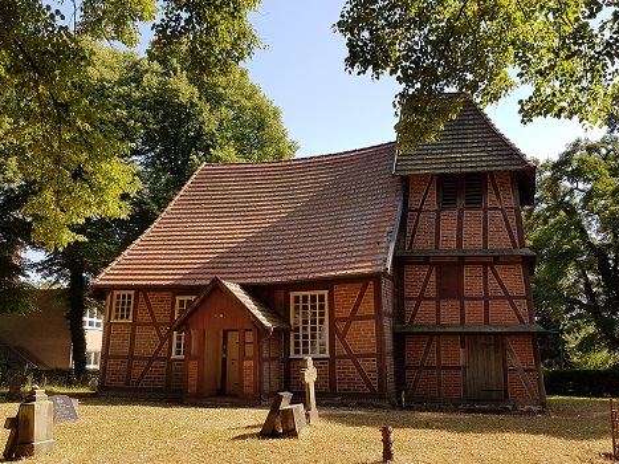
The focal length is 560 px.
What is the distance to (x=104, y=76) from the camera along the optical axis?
2658 cm

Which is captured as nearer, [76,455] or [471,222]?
[76,455]

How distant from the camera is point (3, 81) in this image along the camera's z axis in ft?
28.2

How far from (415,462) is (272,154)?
2383cm

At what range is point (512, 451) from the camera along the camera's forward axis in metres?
8.99

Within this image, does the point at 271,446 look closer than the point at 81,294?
Yes

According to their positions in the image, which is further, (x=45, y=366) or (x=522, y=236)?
(x=45, y=366)

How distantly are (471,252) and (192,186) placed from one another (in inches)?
440

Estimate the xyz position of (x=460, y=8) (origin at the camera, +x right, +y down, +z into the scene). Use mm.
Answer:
(2238, -3309, 8322)

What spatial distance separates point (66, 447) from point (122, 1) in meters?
7.54

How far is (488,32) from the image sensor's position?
8.72m

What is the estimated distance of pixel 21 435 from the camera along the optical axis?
8.26 metres

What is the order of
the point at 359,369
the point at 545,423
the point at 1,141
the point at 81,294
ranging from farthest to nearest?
the point at 81,294 → the point at 359,369 → the point at 545,423 → the point at 1,141

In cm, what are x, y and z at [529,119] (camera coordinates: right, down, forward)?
(344, -175, 880)

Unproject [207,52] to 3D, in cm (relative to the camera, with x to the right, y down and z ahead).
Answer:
(-173, -303, 944)

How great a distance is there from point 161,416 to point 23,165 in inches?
243

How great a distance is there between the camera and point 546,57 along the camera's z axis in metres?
8.45

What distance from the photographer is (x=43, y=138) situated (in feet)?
31.1

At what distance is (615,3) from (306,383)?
8601 mm

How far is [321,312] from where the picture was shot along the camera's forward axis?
55.2ft

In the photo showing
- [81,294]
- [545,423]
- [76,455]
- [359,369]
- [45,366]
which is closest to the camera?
[76,455]

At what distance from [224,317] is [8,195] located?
554 inches

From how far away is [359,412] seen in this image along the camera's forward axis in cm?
1394
